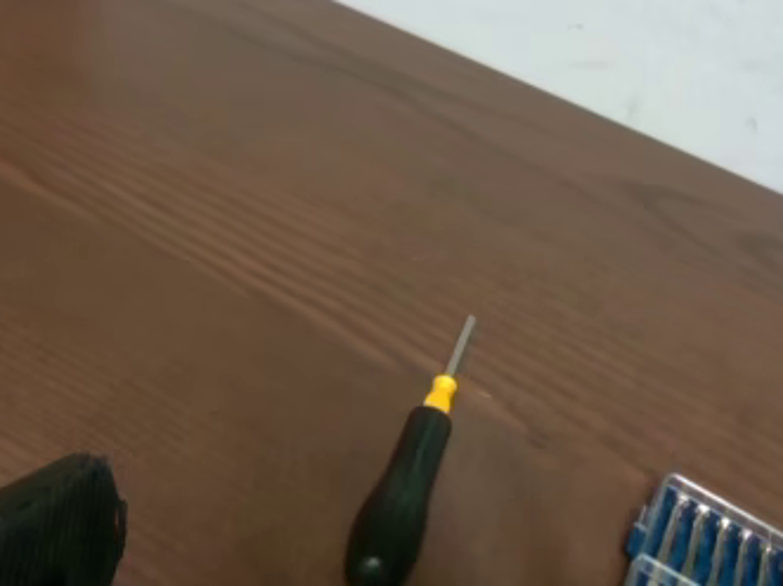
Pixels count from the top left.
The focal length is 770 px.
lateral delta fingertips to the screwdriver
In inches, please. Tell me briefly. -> I'd say 1.4 inches to the left.
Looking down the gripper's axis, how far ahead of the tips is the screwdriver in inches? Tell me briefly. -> It's 4.7 inches.
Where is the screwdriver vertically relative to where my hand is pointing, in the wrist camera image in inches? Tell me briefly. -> Target offset 5.0 inches down.
